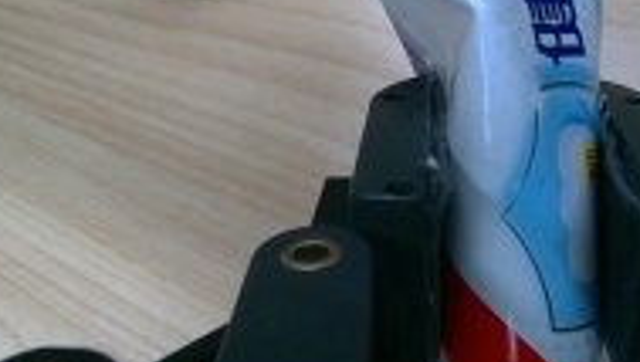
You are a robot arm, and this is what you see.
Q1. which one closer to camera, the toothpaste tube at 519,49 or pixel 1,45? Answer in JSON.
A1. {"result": "toothpaste tube at 519,49"}

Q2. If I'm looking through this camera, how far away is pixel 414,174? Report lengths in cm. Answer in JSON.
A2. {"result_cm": 8}

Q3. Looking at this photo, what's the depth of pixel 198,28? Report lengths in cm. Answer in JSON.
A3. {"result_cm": 19}

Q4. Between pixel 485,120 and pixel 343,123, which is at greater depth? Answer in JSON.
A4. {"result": "pixel 343,123"}

